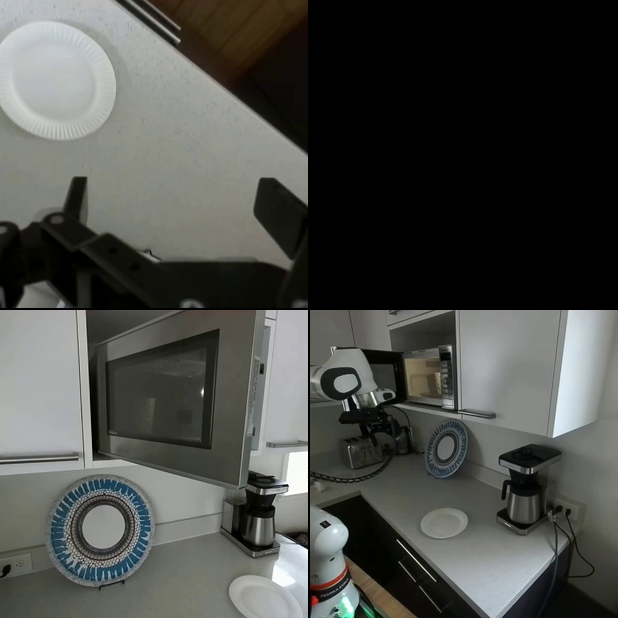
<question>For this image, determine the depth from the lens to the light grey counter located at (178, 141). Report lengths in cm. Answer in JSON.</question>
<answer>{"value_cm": 64.0}</answer>
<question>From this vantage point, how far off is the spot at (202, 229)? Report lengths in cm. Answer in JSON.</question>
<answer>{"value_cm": 79.2}</answer>
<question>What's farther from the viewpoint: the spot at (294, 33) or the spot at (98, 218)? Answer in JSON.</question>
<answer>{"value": "spot at (294, 33)"}</answer>
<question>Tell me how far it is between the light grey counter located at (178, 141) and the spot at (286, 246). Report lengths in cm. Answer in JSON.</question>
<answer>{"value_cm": 50.3}</answer>
